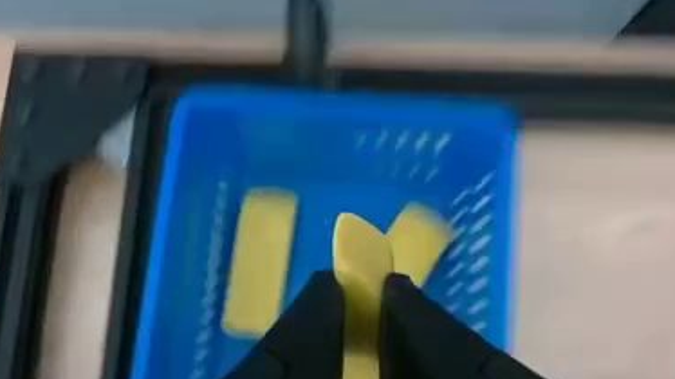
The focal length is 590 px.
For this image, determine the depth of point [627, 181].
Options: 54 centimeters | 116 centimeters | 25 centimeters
25 centimeters

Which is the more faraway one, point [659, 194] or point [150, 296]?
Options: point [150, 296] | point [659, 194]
point [659, 194]

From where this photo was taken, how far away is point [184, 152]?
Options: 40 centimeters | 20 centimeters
20 centimeters

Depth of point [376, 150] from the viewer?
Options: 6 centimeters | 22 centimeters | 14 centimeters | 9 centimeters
22 centimeters

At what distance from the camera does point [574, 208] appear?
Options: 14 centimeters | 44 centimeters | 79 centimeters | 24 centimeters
24 centimeters

